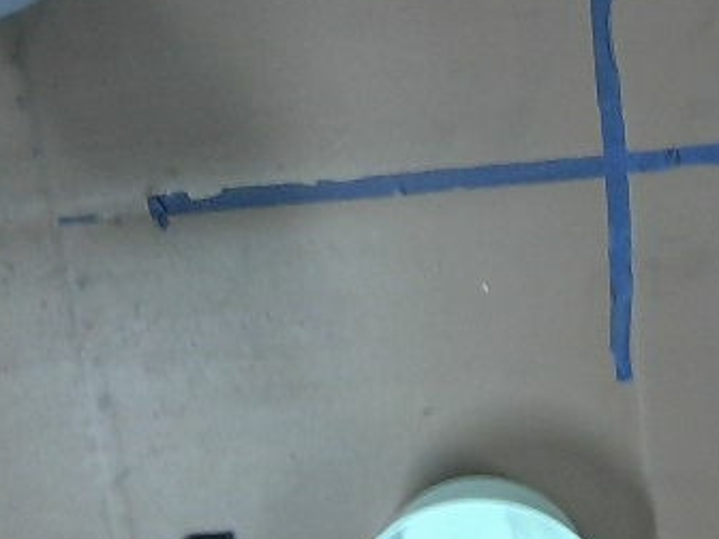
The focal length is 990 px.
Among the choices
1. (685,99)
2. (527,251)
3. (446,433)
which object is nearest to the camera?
(685,99)

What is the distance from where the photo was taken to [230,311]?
1.505 ft

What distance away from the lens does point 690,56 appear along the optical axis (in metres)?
0.399

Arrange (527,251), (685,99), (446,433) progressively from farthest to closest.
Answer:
(446,433), (527,251), (685,99)

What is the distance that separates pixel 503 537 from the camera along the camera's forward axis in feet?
1.535

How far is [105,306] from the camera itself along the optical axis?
46.6 centimetres

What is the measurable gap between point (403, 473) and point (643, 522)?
0.374ft

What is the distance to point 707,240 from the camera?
0.419m

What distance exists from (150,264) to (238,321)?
0.047m

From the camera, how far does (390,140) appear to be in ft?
1.400

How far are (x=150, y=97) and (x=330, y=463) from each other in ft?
0.608

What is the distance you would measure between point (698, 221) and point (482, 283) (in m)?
0.099

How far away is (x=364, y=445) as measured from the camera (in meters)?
0.468

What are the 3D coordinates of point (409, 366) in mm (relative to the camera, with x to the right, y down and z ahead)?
(23, 44, 454)

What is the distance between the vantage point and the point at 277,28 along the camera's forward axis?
1.378 feet

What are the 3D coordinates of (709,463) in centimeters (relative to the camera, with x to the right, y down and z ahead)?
(16.0, 8.9, 44.8)

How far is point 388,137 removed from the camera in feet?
1.399

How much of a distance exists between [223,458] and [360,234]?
0.127 meters

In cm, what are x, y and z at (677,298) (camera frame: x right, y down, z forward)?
(14.0, 1.3, 42.8)

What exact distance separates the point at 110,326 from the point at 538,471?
20.7cm

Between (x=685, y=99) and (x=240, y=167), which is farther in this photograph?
(x=240, y=167)

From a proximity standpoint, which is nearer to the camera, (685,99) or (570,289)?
(685,99)
